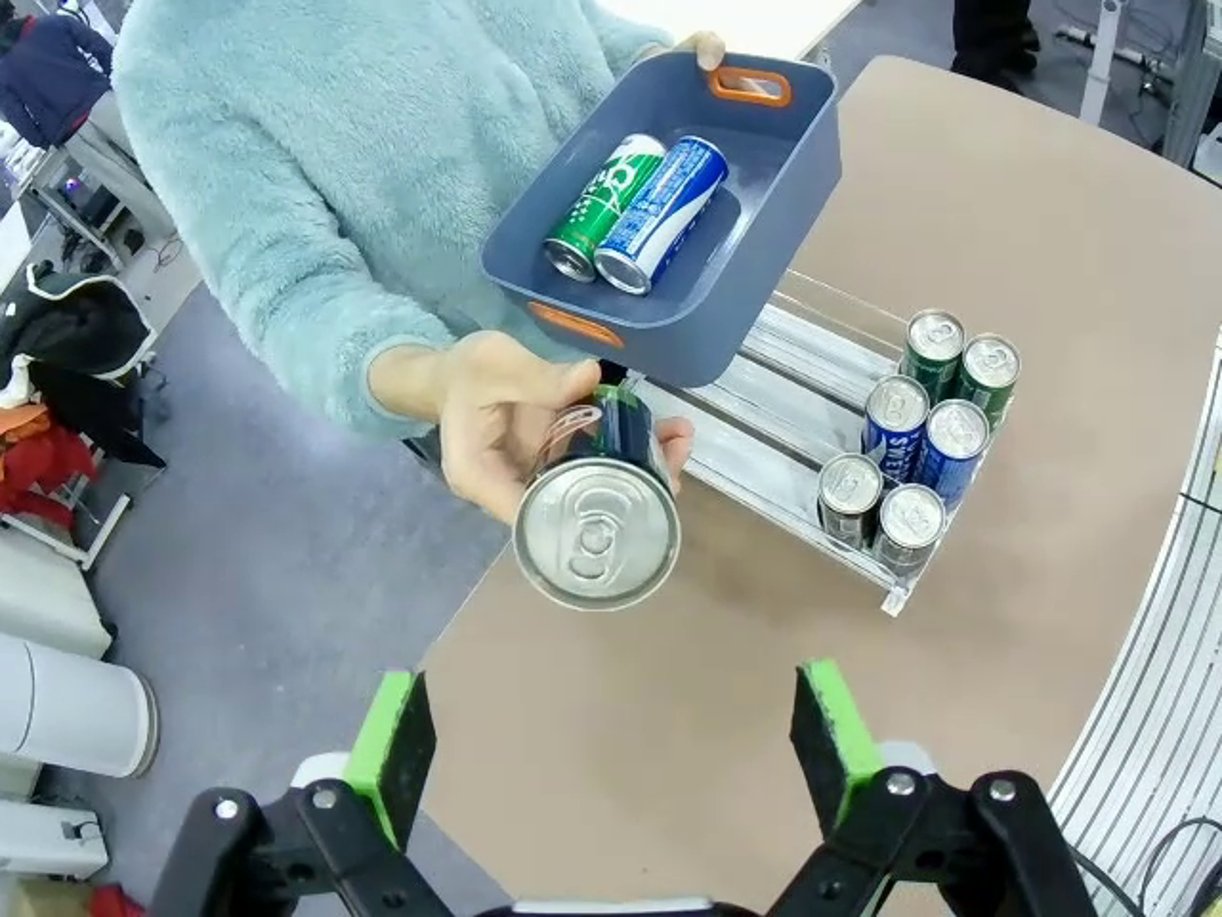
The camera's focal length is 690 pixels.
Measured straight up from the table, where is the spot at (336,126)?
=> About 38 cm
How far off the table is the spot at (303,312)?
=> About 34 cm
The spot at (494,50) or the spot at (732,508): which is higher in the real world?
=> The spot at (494,50)
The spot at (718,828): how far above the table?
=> About 0 cm
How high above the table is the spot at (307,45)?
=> About 44 cm
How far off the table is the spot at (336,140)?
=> About 37 cm
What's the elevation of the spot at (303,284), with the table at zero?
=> About 34 cm
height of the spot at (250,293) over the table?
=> About 35 cm
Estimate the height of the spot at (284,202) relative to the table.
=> About 37 cm
